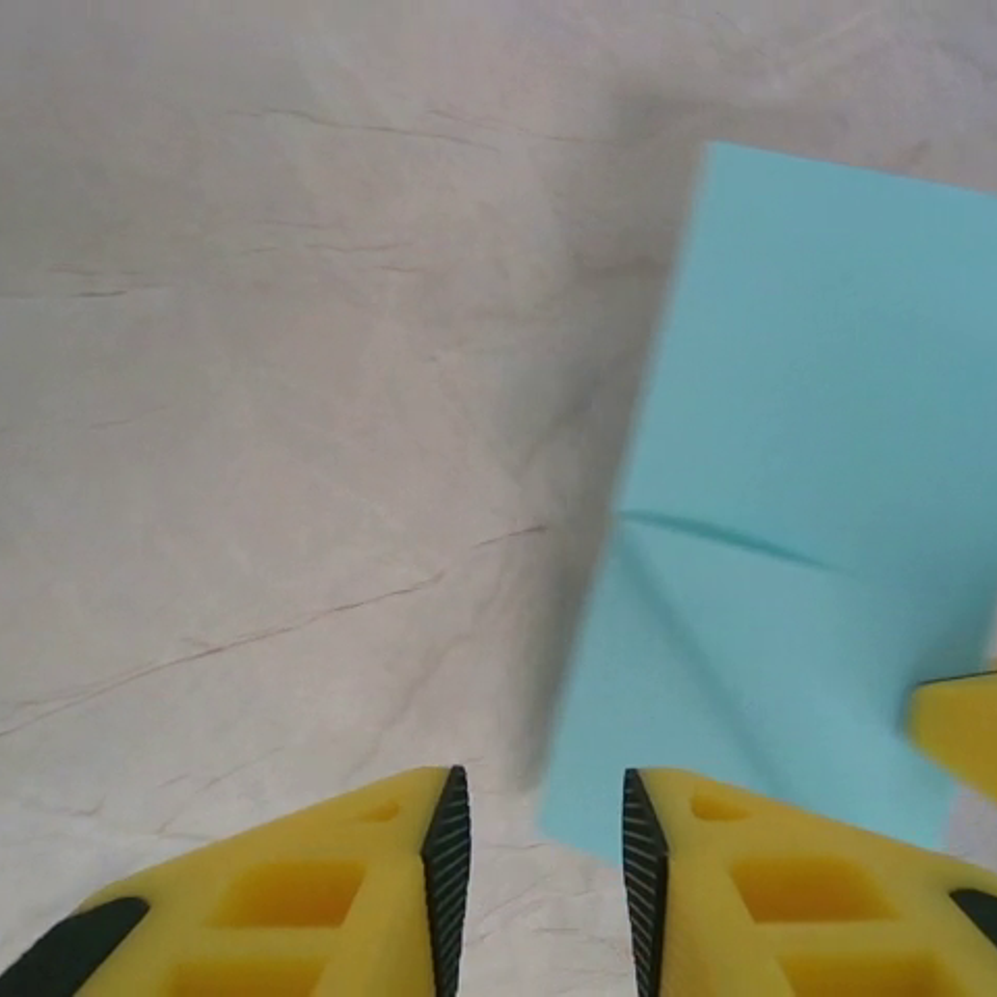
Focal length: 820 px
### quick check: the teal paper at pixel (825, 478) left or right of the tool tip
right

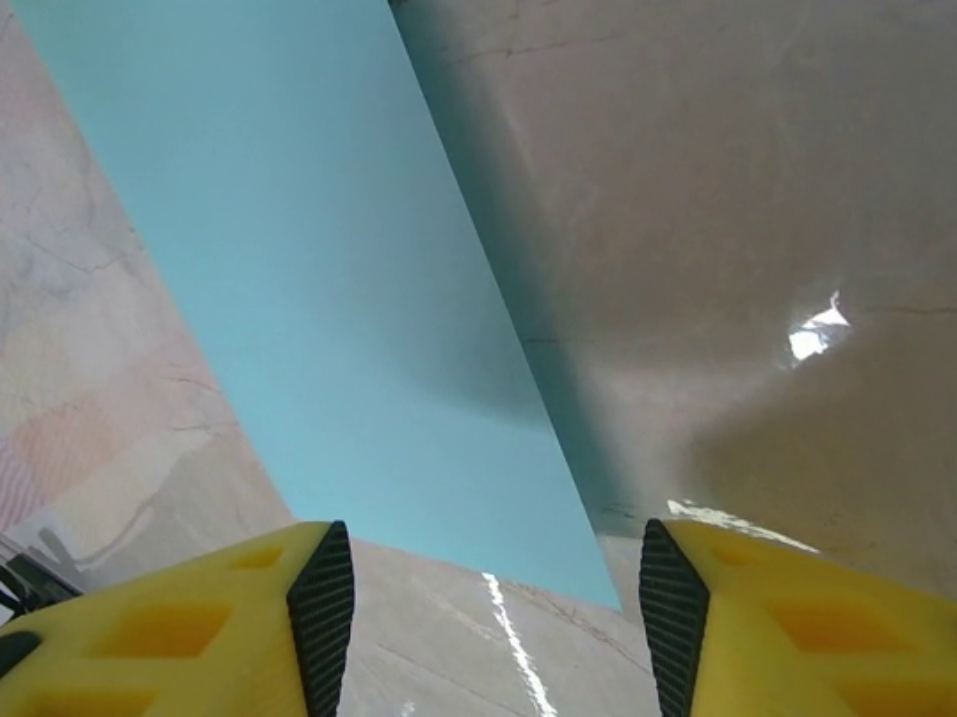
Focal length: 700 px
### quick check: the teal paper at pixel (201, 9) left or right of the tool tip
left

